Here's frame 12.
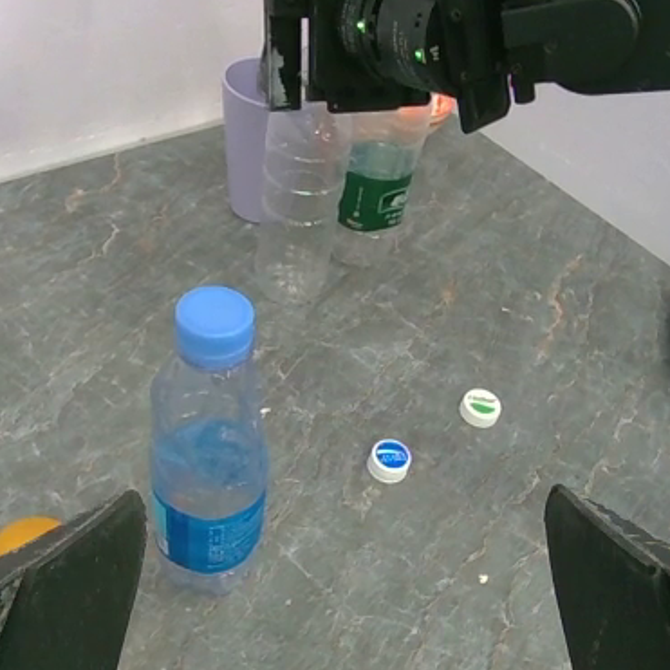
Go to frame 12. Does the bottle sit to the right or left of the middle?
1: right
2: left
2

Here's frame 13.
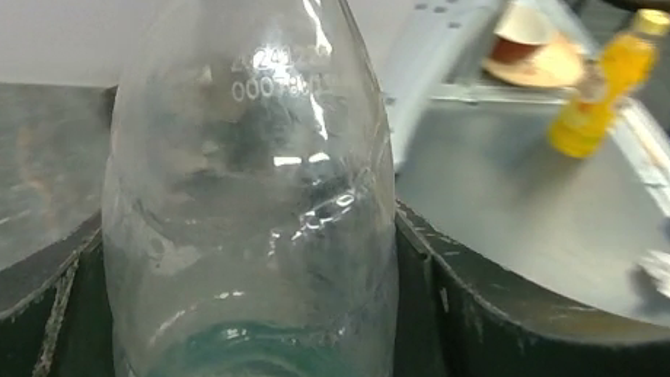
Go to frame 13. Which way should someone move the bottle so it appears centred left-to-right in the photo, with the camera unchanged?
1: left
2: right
1

